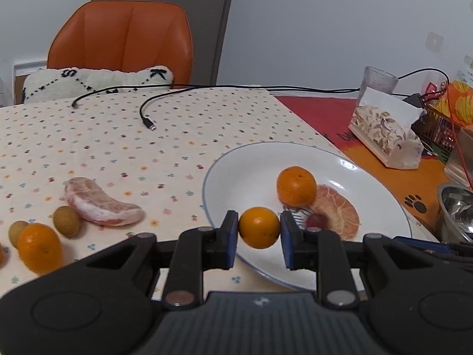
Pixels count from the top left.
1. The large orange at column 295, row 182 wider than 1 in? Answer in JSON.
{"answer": true}
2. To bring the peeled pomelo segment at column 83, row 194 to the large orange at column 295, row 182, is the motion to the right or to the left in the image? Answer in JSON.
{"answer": "right"}
